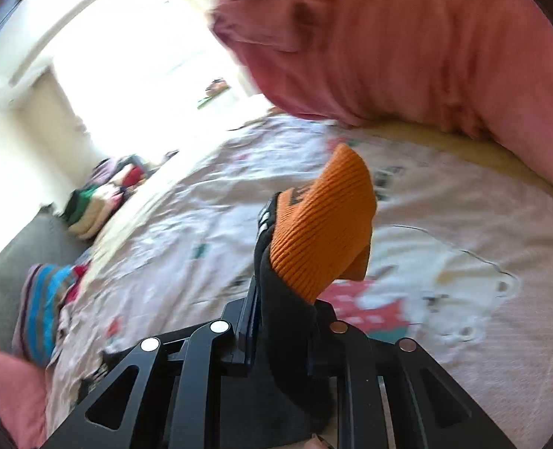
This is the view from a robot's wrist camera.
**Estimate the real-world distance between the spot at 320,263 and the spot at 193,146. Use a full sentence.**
In the real scene, the spot at 320,263 and the spot at 193,146 are separated by 138.0 centimeters, point to point.

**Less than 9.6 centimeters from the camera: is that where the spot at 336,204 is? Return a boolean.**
True

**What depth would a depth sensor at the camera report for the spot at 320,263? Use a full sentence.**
The estimated depth of the spot at 320,263 from the camera is 6.6 centimeters.

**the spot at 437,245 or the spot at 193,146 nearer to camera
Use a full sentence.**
When the spot at 437,245 and the spot at 193,146 are compared by distance to the camera, the closer is the spot at 437,245.

